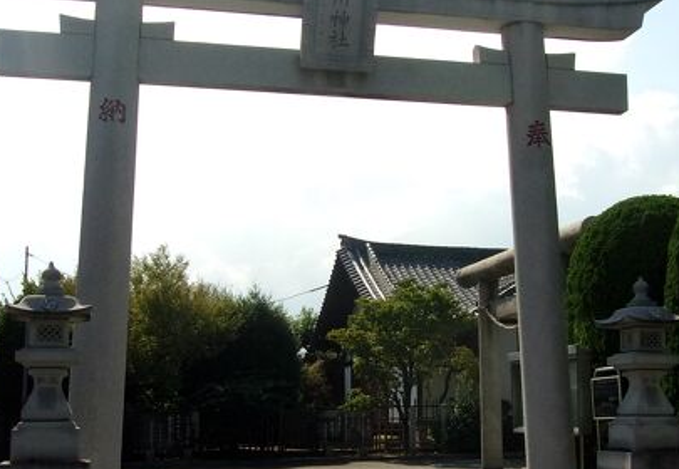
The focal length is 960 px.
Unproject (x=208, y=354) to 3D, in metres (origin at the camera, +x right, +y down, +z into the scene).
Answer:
(-3.58, 3.29, 26.37)

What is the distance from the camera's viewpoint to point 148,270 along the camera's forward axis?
1032 inches

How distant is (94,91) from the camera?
884 centimetres

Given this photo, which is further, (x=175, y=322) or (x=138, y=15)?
(x=175, y=322)

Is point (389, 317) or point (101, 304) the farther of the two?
point (389, 317)

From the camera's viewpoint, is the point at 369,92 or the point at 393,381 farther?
the point at 393,381

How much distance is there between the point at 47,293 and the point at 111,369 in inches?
35.6

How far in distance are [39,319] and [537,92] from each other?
5.28 m

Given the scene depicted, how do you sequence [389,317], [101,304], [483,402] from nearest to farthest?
[101,304], [483,402], [389,317]

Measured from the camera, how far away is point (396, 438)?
2722 cm

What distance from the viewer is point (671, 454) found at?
8018mm

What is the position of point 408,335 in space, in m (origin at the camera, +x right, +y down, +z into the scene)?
(1.75, 2.58, 24.19)

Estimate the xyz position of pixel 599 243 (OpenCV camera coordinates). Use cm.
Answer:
(338, 12, 1231)

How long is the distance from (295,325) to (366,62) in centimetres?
3548

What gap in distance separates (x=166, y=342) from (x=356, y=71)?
17.1 metres

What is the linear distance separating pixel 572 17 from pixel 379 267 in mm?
22876

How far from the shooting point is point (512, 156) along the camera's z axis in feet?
32.1

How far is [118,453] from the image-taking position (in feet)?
27.6

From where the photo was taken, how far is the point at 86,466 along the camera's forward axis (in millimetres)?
7409

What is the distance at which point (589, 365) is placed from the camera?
11.8 m

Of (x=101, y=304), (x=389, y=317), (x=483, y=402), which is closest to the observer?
(x=101, y=304)

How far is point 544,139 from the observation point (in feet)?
31.8

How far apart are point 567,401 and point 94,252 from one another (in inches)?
187
